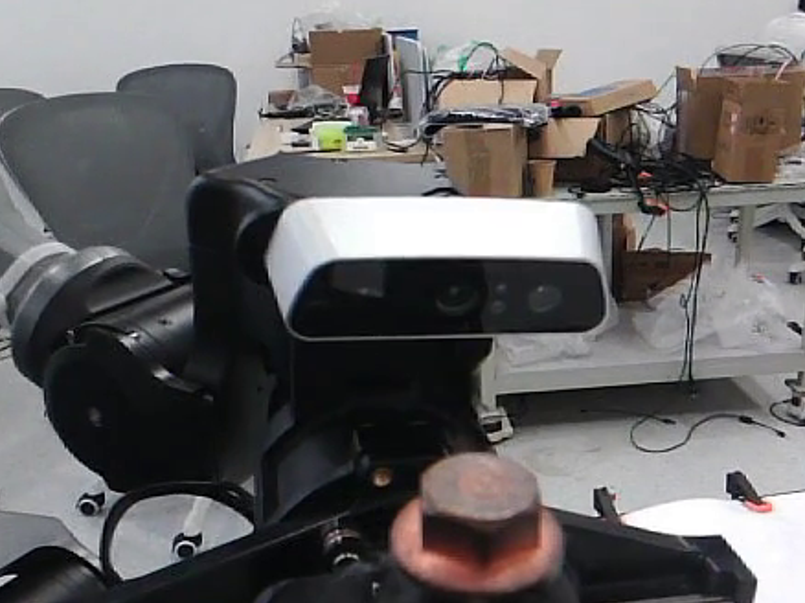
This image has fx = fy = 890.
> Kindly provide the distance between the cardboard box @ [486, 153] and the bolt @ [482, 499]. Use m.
2.36m
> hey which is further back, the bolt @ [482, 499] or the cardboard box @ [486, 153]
the cardboard box
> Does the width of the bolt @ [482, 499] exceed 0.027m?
no
